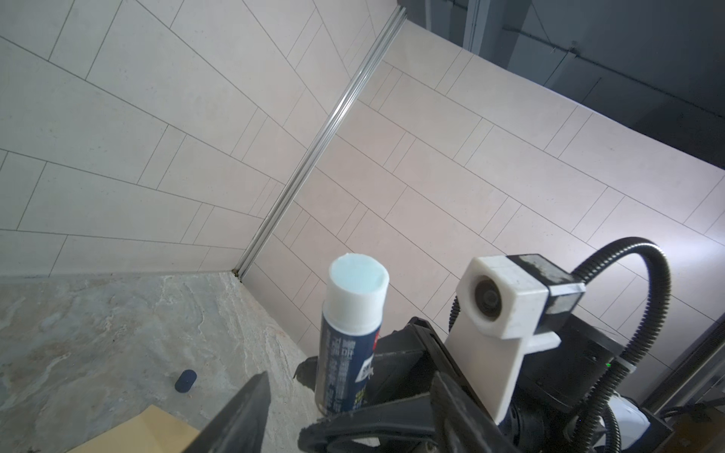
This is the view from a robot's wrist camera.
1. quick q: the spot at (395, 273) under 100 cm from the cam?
yes
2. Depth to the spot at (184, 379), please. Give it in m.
It's roughly 0.437 m from the lens.
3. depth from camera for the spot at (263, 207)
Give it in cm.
It's 82.5 cm away.
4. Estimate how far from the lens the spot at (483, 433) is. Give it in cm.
I'd estimate 6.6 cm.
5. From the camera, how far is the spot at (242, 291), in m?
It's 0.795 m away.
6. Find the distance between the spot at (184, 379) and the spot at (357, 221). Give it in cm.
approx 54.7 cm
